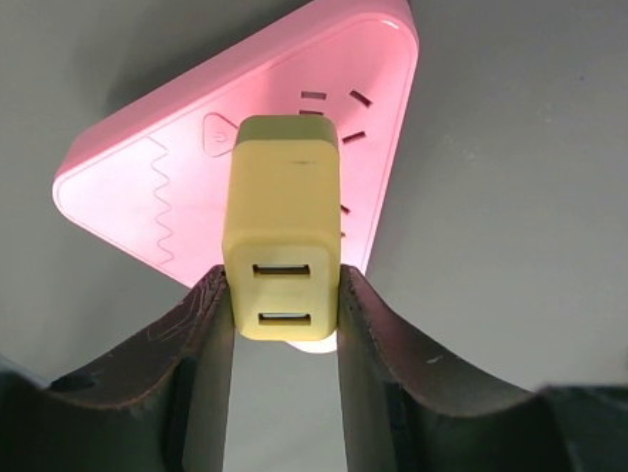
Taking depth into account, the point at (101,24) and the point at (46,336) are 222 millimeters apart.
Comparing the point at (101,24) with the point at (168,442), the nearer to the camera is the point at (168,442).
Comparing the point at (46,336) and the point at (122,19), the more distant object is the point at (46,336).
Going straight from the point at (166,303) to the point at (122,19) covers 154 millimeters.
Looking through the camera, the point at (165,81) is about 209 millimeters away.
